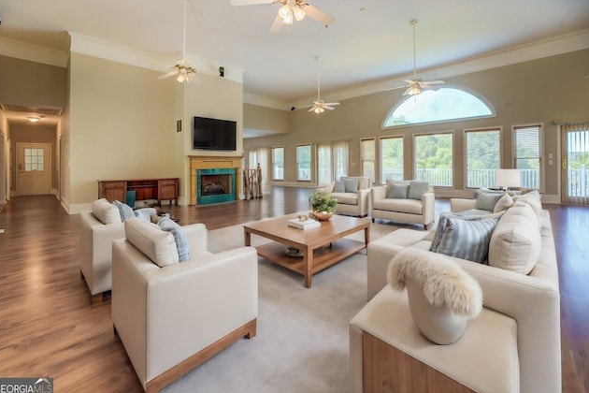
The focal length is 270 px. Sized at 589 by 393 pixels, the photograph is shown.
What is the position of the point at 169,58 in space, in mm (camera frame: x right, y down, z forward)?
(-3344, -3696, 7357)

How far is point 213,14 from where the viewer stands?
5.29m

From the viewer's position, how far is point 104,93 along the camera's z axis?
21.7 feet

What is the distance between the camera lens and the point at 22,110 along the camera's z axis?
804 cm

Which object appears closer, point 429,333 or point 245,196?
point 429,333

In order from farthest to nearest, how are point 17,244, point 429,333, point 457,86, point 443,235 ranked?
point 457,86 → point 17,244 → point 443,235 → point 429,333

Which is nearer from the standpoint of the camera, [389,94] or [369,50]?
[369,50]

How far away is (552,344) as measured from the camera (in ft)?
3.63

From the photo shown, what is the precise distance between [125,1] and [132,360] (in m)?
5.89

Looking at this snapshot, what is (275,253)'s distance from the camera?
10.4 feet

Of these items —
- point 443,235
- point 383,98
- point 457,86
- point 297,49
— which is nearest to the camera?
point 443,235

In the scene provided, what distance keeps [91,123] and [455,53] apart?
9.47m

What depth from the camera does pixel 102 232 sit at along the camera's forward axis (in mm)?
2155

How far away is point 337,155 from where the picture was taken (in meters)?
11.6

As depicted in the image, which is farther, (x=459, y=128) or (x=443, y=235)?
(x=459, y=128)

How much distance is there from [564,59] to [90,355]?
10.3 metres

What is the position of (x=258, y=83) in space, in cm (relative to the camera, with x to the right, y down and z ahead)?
(-129, -406, 990)

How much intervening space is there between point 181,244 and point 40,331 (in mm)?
1238

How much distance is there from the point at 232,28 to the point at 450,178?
7.61 m

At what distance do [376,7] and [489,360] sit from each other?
586 cm

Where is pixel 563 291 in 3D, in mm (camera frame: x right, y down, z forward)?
(2336, 825, 2396)

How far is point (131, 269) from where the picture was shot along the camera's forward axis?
1.38 metres

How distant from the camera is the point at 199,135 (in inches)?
301
